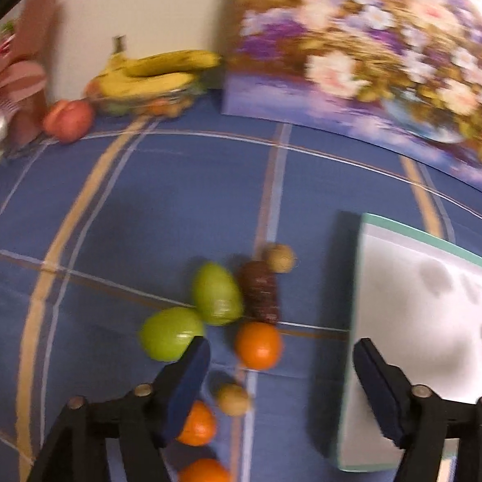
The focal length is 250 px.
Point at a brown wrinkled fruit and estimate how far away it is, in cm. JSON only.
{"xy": [258, 284], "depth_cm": 19.0}
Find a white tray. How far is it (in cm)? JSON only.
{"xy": [428, 301], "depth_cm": 23.4}
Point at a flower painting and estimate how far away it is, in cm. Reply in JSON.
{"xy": [415, 98], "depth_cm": 26.5}
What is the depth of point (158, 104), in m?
0.28
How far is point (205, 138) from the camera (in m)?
0.29
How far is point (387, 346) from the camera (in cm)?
20.8
